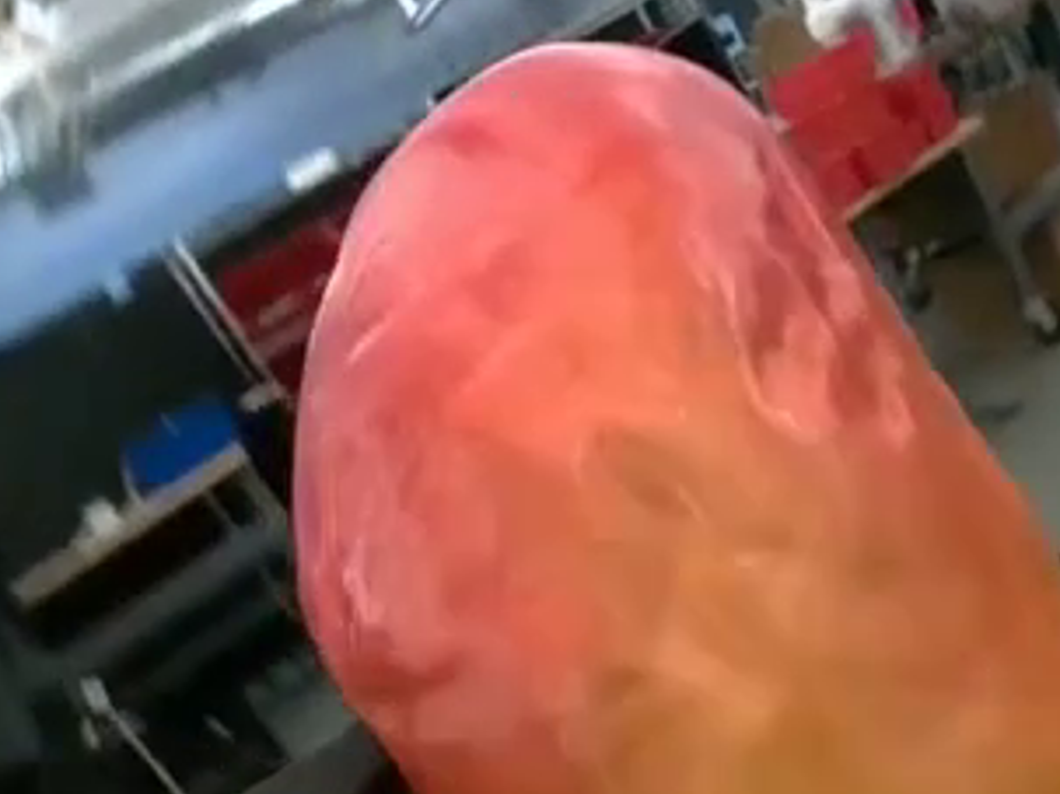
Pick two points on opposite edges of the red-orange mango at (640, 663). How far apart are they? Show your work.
Actual size: about 5.3 cm
Edges: (376, 737), (1054, 549)
Size in the image = sqrt((1054 - 376)^2 + (737 - 549)^2) = 704 px
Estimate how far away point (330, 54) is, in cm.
474.8
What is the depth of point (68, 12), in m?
4.29
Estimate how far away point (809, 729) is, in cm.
7.1
